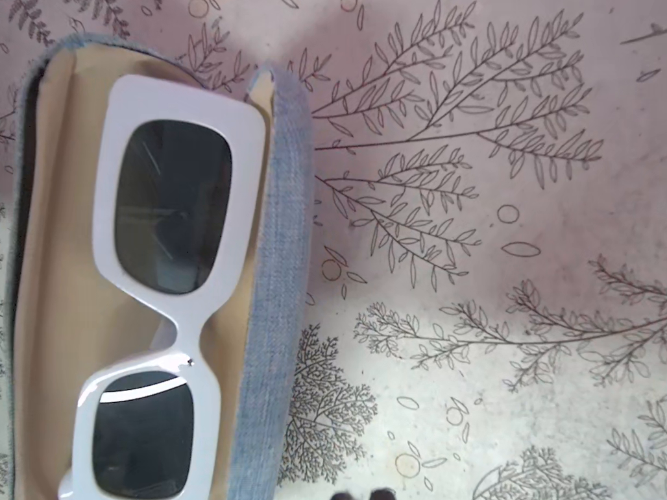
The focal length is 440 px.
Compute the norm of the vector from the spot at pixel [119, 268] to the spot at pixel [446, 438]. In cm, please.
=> 12.1 cm.
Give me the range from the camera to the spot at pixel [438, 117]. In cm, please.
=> 14.6 cm.
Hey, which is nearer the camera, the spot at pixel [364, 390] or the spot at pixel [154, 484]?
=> The spot at pixel [154, 484].
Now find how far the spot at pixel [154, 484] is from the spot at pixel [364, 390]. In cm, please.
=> 7.4 cm.
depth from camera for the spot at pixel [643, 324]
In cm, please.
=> 13.7 cm.
